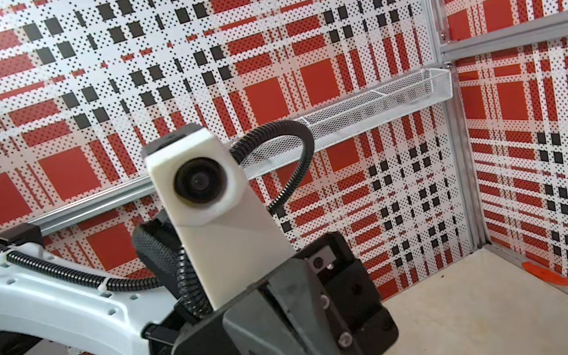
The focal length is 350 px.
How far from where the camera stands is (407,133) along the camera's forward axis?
78.8 centimetres

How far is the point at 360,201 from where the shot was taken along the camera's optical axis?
797 millimetres

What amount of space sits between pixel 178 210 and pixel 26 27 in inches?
25.73

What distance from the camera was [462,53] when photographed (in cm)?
68.3

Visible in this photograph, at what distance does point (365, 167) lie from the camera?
2.581 feet

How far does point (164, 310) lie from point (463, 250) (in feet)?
2.638

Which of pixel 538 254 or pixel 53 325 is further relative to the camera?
pixel 538 254

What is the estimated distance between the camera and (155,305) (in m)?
0.312

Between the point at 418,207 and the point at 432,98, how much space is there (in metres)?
0.256

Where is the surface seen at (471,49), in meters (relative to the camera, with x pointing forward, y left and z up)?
(0.653, -0.371, 0.239)

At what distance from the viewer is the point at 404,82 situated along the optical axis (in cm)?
74.3

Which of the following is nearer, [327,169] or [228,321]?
[228,321]

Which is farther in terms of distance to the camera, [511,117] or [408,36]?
[408,36]

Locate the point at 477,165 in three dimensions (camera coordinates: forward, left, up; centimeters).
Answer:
(77.8, -47.1, 2.9)

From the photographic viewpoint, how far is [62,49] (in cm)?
68.4

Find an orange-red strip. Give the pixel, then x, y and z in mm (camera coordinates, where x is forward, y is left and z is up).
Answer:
[544, 272], at (634, -554, -189)

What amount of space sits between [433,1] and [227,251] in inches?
29.60

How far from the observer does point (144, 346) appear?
29.5 cm
